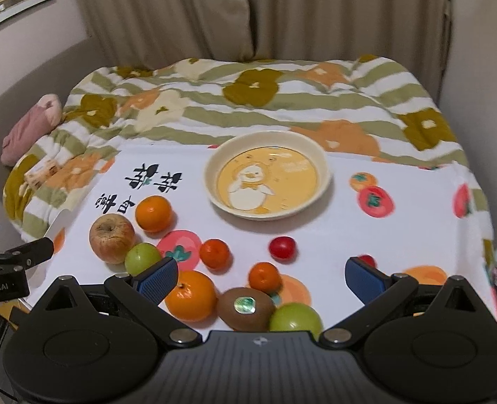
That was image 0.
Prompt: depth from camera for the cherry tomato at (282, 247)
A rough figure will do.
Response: roughly 31 centimeters

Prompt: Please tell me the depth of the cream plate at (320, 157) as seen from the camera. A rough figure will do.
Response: roughly 40 centimeters

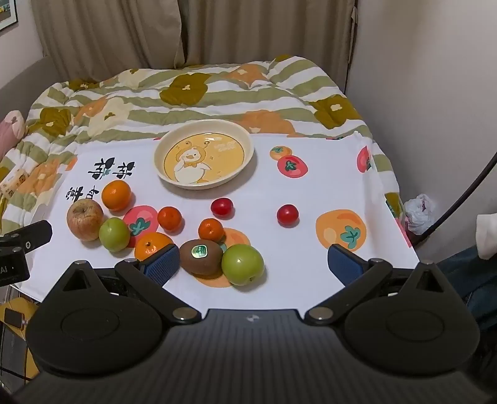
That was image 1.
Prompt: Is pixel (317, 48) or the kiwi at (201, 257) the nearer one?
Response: the kiwi at (201, 257)

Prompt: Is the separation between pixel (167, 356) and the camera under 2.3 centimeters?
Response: no

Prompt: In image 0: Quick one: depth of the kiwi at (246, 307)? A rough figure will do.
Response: roughly 25 centimeters

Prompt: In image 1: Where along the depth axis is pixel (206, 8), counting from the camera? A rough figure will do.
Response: roughly 101 centimeters

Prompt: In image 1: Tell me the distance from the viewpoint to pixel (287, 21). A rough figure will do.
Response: roughly 109 centimeters

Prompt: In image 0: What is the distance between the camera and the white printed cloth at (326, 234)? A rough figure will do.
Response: roughly 34 centimeters

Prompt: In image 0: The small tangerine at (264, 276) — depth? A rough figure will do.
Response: roughly 28 centimeters

